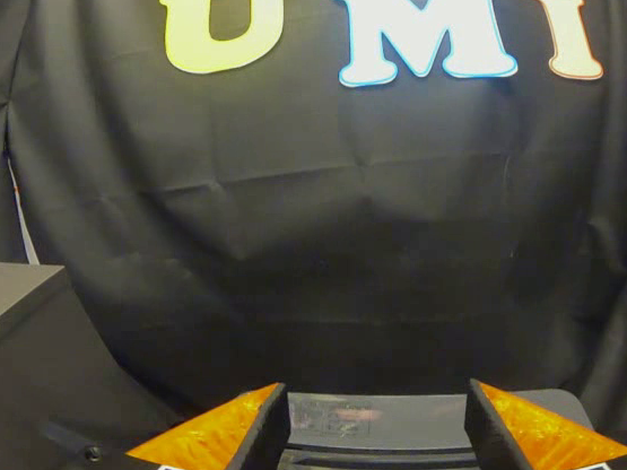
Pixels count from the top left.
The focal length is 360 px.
- Which of pixel (456, 268) and pixel (484, 101) is at the greater distance from the camera? Use a full sentence.
- Comparing pixel (456, 268) with pixel (484, 101), the object at greater depth is pixel (456, 268).
- Camera-to-pixel (175, 395) range? Use a full sentence.
- From where the picture was taken, pixel (175, 395) is about 37.4 inches away.
- Length of the straight line joining the black cloth wall at (374, 219) and pixel (618, 427)? Use a full sentence.
- The straight-line distance between the black cloth wall at (374, 219) and pixel (618, 427) is 35.0 inches.
